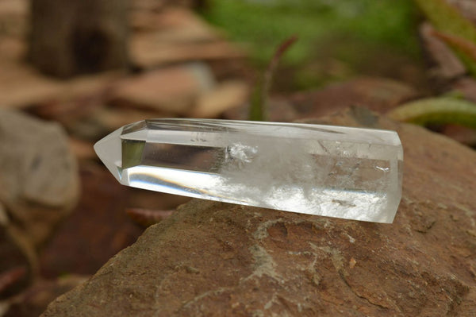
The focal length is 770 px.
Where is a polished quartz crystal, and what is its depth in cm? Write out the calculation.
Location: (263, 164)
Endpoints: (94, 148), (399, 179)
Size in pixels = sqrt((399 - 94)^2 + (179 - 148)^2) = 307 px
True size ≈ 9.8 cm
Distance = focal length * true size / size in pixels = 770 * 9.8 / 307 = 24.6 cm
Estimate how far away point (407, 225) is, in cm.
25.6
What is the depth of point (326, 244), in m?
0.24
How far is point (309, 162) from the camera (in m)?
0.25
